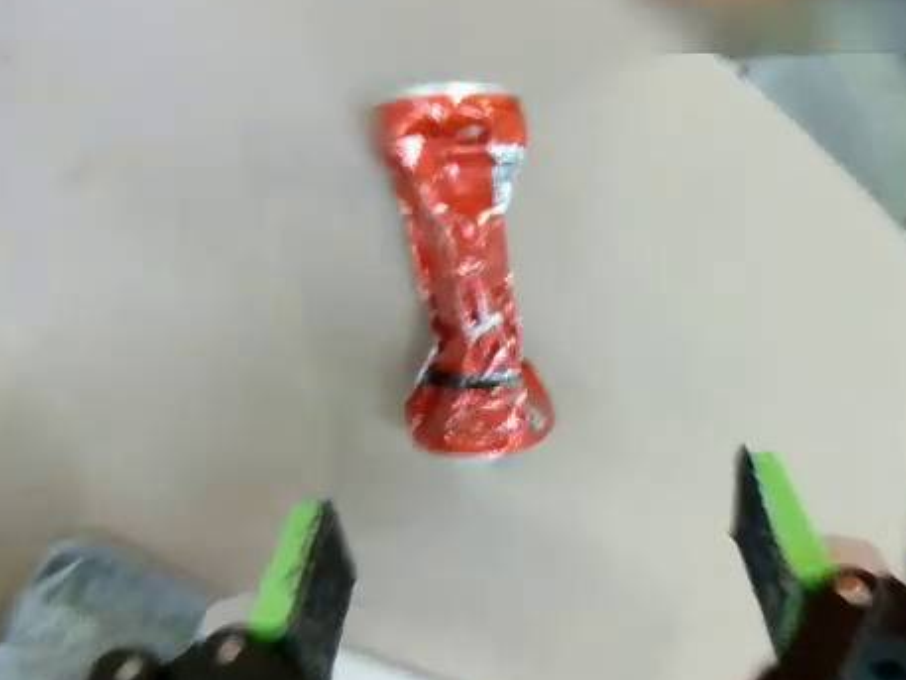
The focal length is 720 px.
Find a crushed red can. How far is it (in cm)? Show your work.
Location: (449, 135)
Endpoints: (446, 85), (486, 457)
Size in the image = √((486 − 446)² + (457 − 85)²) = 374 px
Actual size ≈ 11.8 cm
Distance = focal length × actual size / size in the image = 720 × 11.8 / 374 = 22.7 cm
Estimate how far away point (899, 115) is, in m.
1.545
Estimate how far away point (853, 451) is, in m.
0.343
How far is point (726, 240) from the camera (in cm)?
31.2
